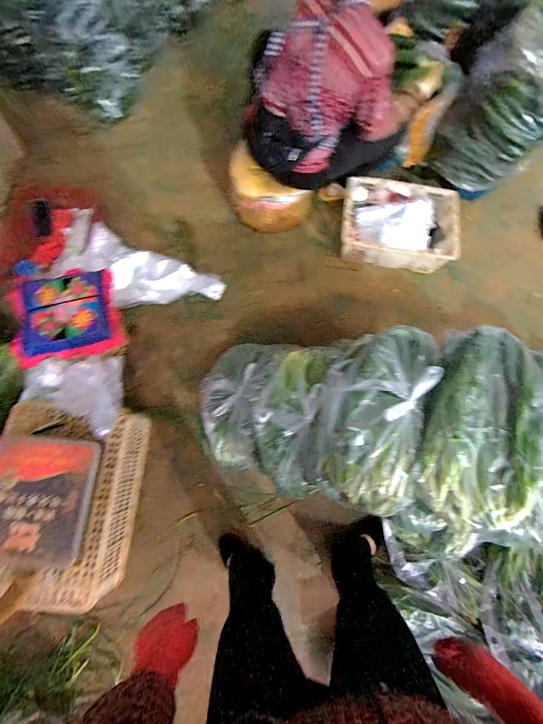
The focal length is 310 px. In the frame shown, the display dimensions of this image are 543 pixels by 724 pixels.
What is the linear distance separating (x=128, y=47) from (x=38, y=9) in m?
0.341

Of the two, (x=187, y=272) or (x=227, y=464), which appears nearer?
(x=227, y=464)

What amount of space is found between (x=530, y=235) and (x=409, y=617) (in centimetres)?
159.3

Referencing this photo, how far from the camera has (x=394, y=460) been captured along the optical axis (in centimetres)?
66.5

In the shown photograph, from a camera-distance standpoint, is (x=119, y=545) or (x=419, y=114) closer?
(x=119, y=545)

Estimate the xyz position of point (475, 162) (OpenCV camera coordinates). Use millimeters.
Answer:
(794, -773, 1188)

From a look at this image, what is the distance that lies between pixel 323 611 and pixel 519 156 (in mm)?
1697

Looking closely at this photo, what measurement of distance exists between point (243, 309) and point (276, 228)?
37.2 cm

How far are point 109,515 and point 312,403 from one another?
69.7 cm

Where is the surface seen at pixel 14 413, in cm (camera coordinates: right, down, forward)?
(-78.7, 15.9, 93.7)

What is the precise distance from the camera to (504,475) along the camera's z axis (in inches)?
25.17

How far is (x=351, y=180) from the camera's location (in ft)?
4.213

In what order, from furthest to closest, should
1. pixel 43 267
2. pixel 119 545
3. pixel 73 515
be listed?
pixel 43 267 → pixel 119 545 → pixel 73 515

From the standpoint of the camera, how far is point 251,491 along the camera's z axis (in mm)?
1054

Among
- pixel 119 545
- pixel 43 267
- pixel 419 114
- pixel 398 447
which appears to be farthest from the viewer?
pixel 43 267

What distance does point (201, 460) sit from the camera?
3.579 ft

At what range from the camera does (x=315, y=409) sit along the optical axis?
2.897 ft

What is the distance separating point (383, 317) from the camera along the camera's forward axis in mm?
1315

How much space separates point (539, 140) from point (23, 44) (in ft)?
6.560

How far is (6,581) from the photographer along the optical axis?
81.7 centimetres

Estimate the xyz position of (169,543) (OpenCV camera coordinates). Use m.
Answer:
(-0.342, 0.610, 1.029)

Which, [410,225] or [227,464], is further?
[410,225]

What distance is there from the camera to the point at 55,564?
82.5cm
